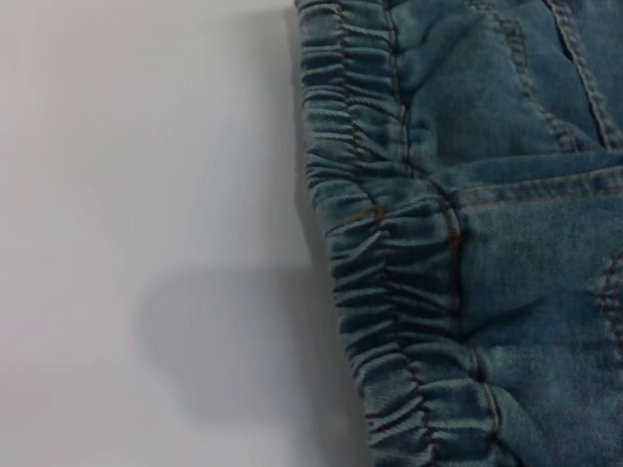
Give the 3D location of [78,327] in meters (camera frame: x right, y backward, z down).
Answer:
(-0.078, -0.205, 0.032)

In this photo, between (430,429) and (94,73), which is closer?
(430,429)

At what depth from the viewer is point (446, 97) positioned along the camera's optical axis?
0.25m

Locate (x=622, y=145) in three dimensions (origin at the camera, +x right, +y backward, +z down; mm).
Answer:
(132, -264, -37)

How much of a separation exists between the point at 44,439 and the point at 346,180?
0.13 meters

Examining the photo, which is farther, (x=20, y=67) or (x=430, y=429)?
(x=20, y=67)

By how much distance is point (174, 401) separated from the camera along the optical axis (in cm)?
19.8

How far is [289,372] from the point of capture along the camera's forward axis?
0.21m

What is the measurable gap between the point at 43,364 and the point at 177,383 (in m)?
0.04

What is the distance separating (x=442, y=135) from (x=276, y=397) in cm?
12.1

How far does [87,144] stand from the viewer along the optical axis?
0.24 metres

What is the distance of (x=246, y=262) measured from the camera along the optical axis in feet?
0.73

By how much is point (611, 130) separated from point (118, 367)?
0.725 feet

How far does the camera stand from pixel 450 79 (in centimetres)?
25.5

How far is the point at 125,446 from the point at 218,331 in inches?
1.81

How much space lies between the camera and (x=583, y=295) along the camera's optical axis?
0.22 metres

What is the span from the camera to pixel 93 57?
26.0cm

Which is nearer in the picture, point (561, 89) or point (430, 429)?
point (430, 429)

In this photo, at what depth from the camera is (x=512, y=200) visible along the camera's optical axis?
0.722ft

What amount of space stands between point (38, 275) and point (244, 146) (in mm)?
91

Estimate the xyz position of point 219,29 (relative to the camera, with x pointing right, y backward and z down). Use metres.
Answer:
(-0.041, -0.276, -0.091)
